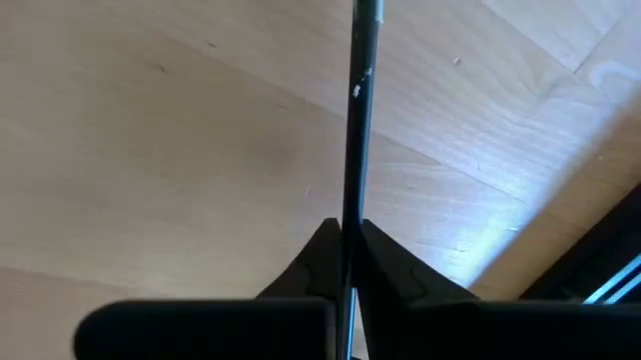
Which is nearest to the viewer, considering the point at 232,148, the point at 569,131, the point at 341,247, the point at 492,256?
the point at 341,247

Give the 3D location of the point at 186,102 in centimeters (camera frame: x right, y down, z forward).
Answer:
(-3.8, -2.2, 9.3)

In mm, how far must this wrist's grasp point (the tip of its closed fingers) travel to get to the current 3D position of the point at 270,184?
32

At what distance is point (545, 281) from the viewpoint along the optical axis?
0.17 m

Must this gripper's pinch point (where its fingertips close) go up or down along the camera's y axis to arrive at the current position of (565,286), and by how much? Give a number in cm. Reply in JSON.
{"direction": "down", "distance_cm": 3.5}

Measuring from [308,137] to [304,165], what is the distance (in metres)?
0.01

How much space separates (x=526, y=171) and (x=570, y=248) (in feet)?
0.21

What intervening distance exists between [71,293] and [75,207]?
0.04m

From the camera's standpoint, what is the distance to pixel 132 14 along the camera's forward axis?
80 millimetres

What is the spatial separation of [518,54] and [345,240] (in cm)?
8.2

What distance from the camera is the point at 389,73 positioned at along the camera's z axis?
9.9 cm

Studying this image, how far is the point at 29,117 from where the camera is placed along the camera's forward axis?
0.09 m

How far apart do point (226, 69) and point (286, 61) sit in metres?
0.02

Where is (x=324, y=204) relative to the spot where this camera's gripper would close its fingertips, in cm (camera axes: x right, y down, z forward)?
(-0.9, -0.9, 1.1)

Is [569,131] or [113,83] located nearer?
[113,83]

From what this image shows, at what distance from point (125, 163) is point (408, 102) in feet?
0.30

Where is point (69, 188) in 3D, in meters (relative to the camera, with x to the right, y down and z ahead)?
(-0.077, 0.003, 0.100)

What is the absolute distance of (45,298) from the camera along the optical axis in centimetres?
11.9

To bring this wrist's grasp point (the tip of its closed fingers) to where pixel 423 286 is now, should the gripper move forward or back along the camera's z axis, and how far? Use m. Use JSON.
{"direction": "back", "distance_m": 0.046}

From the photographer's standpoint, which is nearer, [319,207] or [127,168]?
[127,168]

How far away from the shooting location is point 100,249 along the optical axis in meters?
0.11

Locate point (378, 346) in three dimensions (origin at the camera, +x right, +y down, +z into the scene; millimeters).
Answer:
(14, 39, 75)

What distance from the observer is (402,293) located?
6.1 cm

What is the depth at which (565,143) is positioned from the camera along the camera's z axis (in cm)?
12.6

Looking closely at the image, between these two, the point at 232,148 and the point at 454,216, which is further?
the point at 454,216

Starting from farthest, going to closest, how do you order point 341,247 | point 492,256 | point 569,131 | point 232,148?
point 492,256, point 569,131, point 232,148, point 341,247

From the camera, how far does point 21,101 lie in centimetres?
8.5
